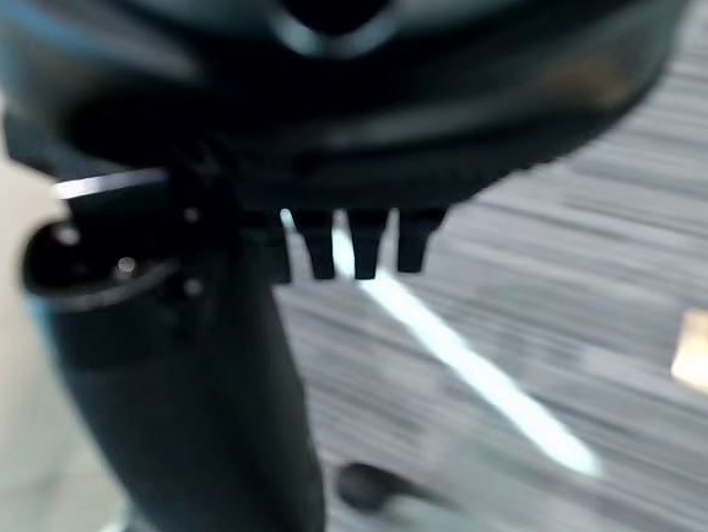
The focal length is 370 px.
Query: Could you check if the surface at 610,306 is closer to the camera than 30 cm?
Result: no
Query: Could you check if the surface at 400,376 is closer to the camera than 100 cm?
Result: yes
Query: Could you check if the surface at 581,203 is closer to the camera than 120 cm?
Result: yes
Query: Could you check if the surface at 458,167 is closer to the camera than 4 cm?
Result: no
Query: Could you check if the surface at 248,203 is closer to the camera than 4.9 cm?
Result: no
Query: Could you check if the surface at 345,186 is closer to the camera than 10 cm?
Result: yes
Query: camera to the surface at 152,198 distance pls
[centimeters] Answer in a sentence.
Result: From where the picture was taken, the surface at 152,198 is about 5.6 cm away.
